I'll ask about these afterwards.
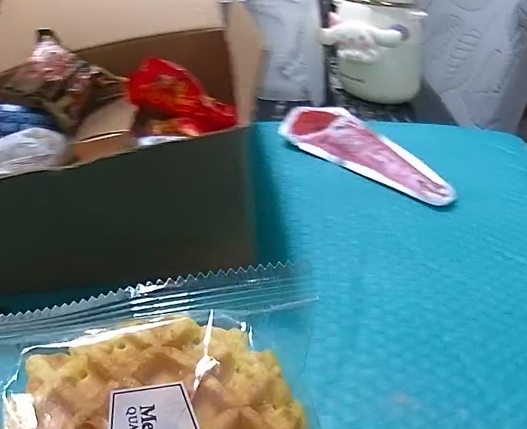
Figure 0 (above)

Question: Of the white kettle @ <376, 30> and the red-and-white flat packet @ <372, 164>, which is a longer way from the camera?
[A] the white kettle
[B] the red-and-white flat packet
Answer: A

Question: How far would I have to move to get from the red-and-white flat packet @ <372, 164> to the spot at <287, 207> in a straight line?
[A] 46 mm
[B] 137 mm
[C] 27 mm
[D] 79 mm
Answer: D

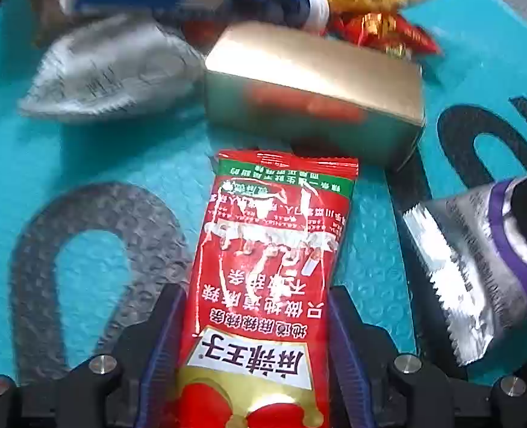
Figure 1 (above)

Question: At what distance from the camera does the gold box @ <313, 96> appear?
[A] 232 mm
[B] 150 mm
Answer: B

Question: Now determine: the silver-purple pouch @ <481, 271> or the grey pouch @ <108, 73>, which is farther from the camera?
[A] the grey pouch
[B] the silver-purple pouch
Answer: A

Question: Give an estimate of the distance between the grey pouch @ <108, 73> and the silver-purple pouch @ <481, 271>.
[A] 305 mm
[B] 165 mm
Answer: B

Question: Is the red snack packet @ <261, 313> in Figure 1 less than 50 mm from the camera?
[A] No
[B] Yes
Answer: A

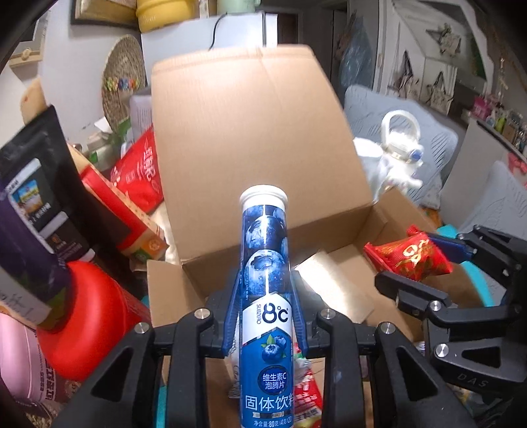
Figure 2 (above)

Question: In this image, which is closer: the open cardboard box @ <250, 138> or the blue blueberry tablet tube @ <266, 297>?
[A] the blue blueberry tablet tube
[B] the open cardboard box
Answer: A

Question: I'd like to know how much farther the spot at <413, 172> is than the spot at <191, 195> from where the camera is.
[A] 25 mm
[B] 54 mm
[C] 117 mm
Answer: C

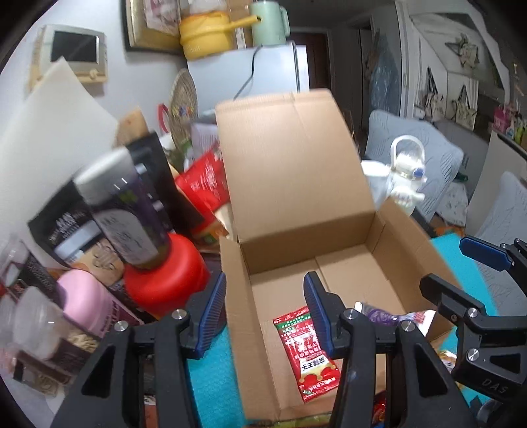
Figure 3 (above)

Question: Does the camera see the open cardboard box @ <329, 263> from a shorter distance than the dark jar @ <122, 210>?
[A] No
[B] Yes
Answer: A

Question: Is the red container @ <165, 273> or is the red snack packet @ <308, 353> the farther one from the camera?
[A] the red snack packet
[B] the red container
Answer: A

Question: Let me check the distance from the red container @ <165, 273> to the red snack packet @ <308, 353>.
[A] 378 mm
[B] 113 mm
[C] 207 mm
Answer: C

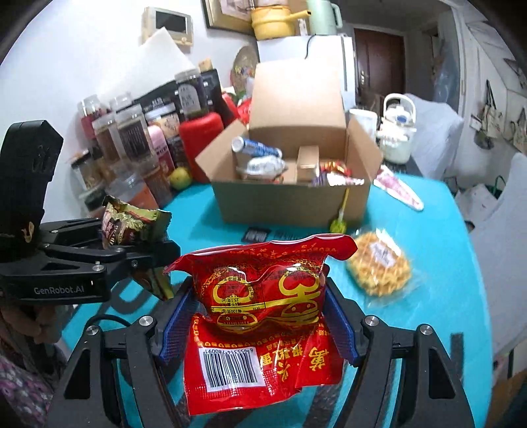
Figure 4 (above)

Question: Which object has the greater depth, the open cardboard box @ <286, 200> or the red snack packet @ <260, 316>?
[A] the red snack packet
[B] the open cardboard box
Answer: B

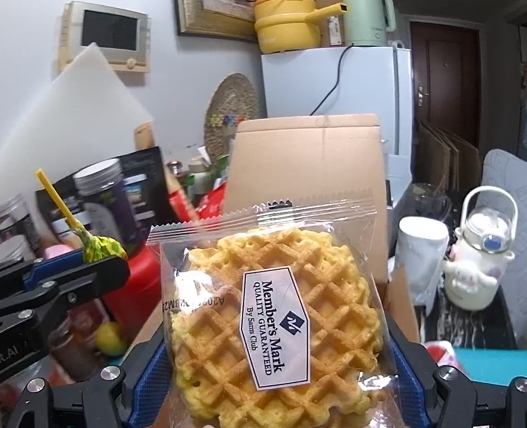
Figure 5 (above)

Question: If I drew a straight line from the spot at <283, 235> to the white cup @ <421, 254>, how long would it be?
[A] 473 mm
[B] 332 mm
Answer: B

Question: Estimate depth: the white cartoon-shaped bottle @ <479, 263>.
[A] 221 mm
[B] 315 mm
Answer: B

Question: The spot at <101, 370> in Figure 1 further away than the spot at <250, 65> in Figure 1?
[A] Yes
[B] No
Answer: B

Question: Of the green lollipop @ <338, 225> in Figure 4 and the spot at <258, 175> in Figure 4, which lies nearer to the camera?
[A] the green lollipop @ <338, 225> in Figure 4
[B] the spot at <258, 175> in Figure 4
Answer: A

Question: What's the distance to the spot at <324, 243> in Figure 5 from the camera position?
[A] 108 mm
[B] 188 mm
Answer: A

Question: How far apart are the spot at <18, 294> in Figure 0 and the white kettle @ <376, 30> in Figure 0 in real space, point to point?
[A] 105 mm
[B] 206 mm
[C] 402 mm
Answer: C

